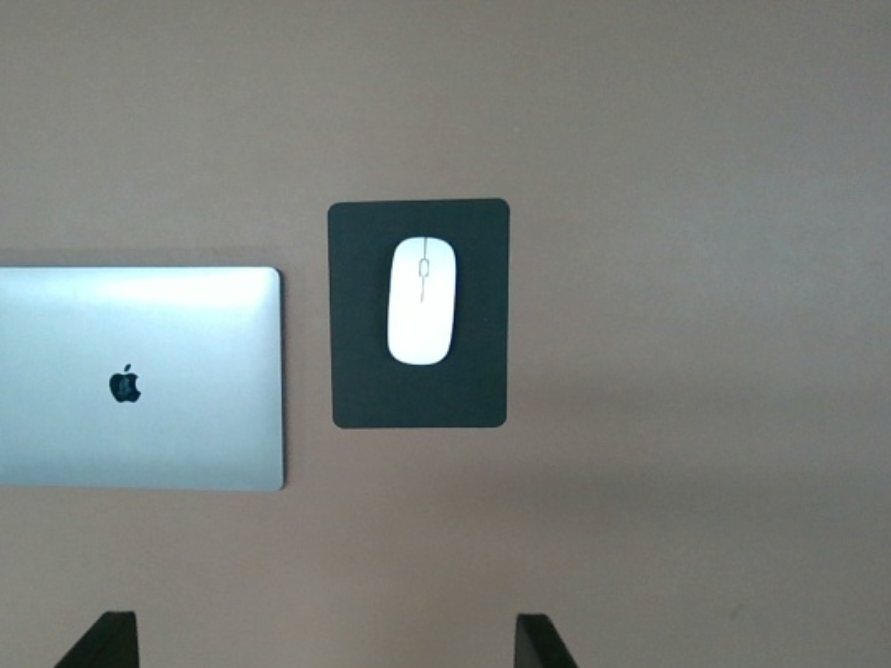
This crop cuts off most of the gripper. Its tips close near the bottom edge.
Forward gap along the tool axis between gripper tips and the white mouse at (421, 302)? Approx. 16.5 inches.
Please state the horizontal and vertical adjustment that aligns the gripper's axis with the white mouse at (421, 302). Right 2.3 inches, up 4.6 inches.
